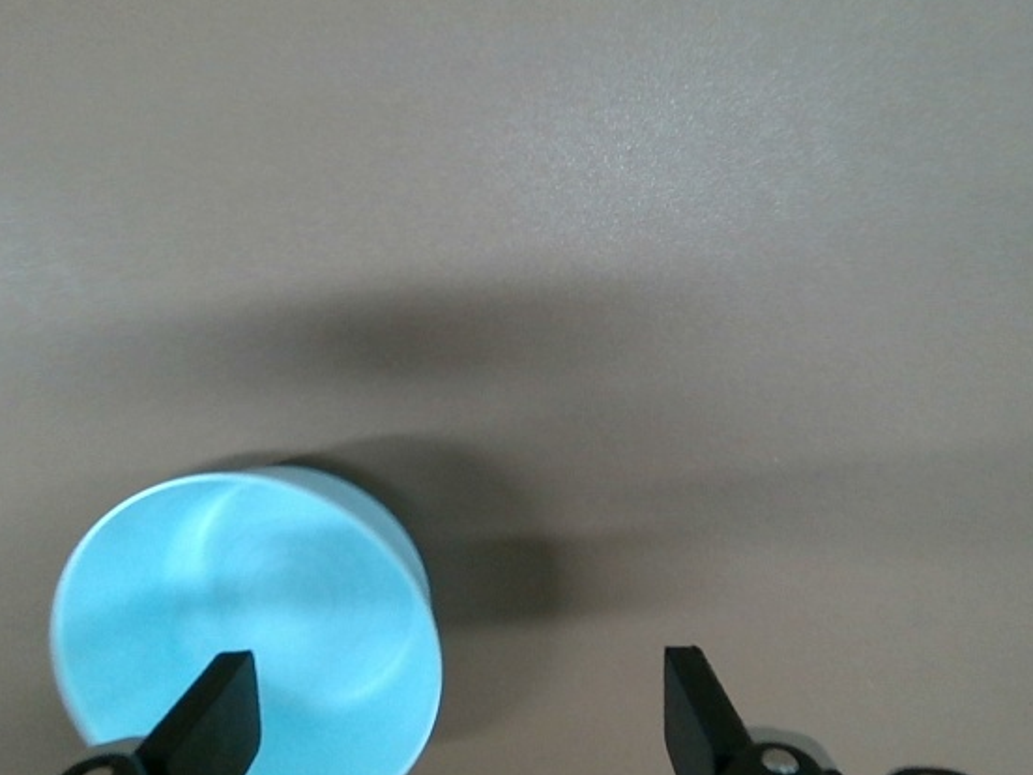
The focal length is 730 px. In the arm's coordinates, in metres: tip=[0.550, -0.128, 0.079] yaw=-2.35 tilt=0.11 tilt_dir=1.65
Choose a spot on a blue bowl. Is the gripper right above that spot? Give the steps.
Blue bowl: pixel (283, 564)
Spot straight below the gripper: (496, 524)
Error right in the picture ≈ -0.078 m
Error up in the picture ≈ -0.015 m
Picture right, in the arm's axes = (cos(yaw), sin(yaw)) = (cos(-2.35), sin(-2.35)) = (-0.703, -0.711)
Picture up, in the arm's axes = (-sin(yaw), cos(yaw)) = (0.711, -0.703)
Move = error right × picture right + error up × picture up = -0.078 × (-0.703, -0.711) + (-0.015) × (0.711, -0.703) = (0.044, 0.066) m
New position = tip + move = (0.550, -0.128) + (0.044, 0.066) = (0.594, -0.062) m
Distance to move = √(0.044² + 0.066²) = 0.079 m
Lined up (within 0.02 m)? 0.079 ≥ 0.02, so no
